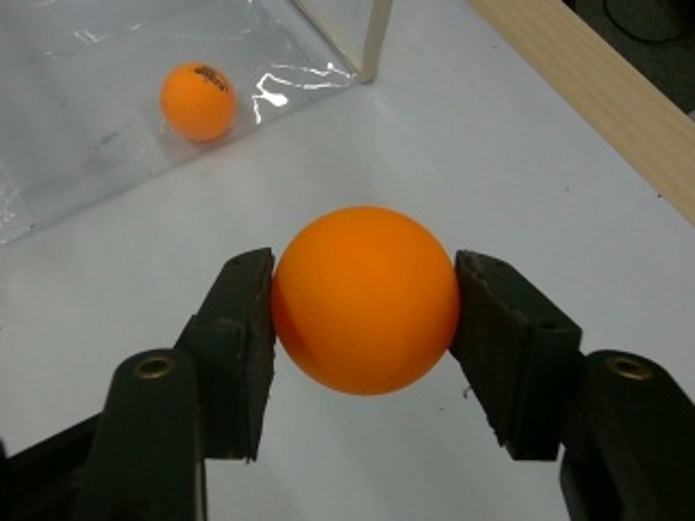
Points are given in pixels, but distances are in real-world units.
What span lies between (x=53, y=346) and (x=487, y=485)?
0.210 metres

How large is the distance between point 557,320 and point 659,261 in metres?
0.252

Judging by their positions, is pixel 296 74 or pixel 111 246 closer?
pixel 111 246

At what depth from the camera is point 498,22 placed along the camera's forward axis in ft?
1.212

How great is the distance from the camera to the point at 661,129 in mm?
350

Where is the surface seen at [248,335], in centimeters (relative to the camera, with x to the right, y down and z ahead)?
(-1.5, 1.2, 7.2)

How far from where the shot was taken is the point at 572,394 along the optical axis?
73mm

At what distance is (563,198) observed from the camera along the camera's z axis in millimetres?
286

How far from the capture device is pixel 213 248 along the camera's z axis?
0.242 meters

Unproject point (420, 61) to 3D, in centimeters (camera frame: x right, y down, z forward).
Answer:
(4.8, -13.2, 31.5)

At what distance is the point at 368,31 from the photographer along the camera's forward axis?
26.7 cm

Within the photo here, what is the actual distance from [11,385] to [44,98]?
16.3 centimetres

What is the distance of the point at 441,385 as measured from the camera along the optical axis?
0.759 ft

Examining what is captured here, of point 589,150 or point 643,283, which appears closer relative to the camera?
point 643,283

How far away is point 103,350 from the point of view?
21.5cm

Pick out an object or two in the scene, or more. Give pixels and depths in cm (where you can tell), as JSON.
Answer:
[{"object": "wooden strip", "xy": [648, 140], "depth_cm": 34.4}, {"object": "clear box", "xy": [83, 98]}, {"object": "orange ball", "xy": [365, 298], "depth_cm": 7.8}]

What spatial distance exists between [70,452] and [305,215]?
20.1cm

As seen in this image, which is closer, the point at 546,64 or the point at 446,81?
the point at 446,81
